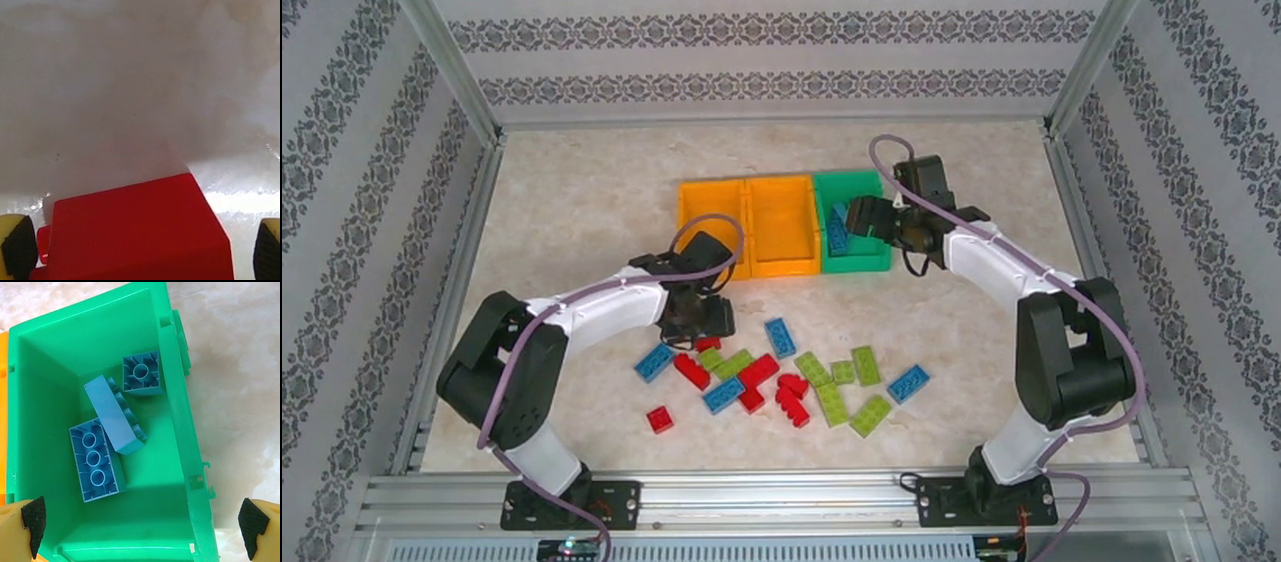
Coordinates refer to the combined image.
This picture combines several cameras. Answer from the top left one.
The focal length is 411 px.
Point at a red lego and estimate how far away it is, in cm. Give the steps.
Position in the image: (128, 250)
Endpoints: (48, 252), (230, 252)
Size in pixels = 230 - 48 = 182 px
True size ~ 3.8 cm
Distance from the camera = focal length * true size / size in pixels = 411 * 3.8 / 182 = 8.6 cm
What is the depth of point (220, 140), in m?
0.112
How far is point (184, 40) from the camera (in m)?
0.104
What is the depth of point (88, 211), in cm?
10.2
